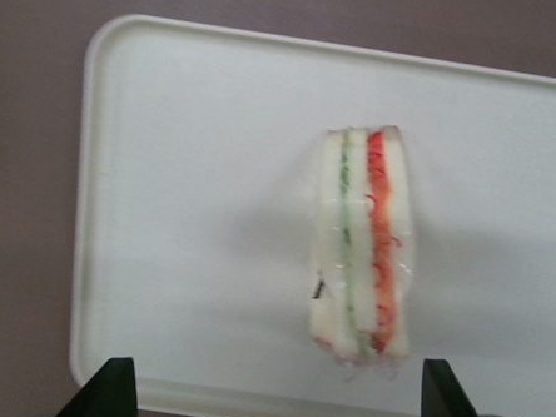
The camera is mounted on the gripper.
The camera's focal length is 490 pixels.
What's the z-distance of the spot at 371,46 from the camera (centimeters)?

~30.2 cm

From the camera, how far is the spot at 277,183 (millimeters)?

~323 mm

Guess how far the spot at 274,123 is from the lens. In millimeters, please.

~316 mm

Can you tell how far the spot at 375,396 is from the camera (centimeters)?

~34.3 cm

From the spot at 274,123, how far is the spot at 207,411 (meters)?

~0.213 m

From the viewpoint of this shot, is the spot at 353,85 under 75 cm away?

yes

